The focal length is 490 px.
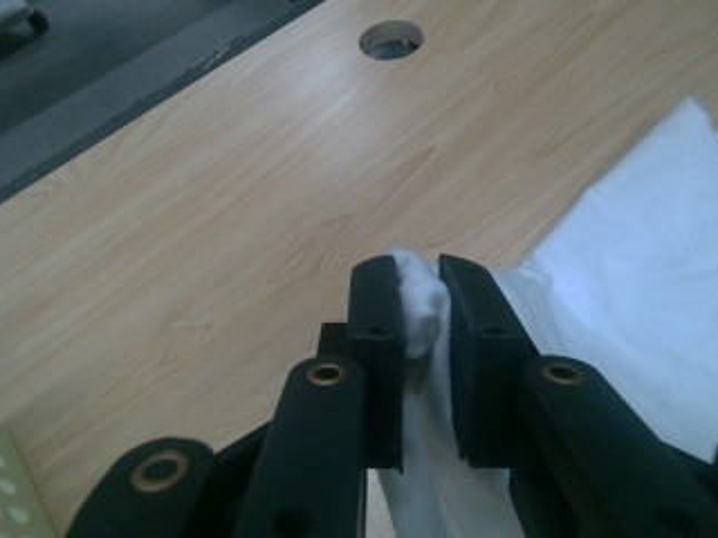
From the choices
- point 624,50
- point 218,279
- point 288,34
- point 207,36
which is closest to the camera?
point 218,279

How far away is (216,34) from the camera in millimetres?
1462

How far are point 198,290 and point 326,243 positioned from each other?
0.076 meters

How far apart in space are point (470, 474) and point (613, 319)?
16.5 centimetres

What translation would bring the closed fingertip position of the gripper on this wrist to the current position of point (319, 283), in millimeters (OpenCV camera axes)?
(-33, 0, 152)

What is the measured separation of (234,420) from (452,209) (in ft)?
0.531

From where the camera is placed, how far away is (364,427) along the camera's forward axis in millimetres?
65

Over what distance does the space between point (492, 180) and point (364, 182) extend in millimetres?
76

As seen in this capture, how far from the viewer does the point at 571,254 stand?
248 mm

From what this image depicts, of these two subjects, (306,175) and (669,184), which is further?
(306,175)

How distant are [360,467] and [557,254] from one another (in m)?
0.221

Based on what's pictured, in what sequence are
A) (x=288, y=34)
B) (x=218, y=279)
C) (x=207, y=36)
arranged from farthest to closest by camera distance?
(x=207, y=36), (x=288, y=34), (x=218, y=279)

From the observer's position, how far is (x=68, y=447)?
0.237 m

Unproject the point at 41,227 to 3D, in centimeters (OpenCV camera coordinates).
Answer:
(-20.6, -2.7, 31.7)

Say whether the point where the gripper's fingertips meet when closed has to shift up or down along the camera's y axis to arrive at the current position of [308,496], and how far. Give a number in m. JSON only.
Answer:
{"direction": "down", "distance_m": 0.016}

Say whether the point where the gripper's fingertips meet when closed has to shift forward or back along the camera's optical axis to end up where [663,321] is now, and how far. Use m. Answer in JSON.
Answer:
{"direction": "forward", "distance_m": 0.102}

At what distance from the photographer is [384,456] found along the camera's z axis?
0.080m

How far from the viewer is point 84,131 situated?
1308 millimetres

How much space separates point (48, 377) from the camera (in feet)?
0.848

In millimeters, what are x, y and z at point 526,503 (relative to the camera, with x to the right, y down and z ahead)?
(25, 35, 71)

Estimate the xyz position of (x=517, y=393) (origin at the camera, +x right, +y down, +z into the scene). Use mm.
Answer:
(25, 19, 75)

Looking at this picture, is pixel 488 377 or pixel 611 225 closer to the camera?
pixel 488 377

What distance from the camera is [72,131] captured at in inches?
51.75

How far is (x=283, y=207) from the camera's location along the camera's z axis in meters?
0.298

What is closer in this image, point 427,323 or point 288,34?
point 427,323

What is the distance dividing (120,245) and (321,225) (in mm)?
126

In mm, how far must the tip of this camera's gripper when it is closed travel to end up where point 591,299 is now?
149
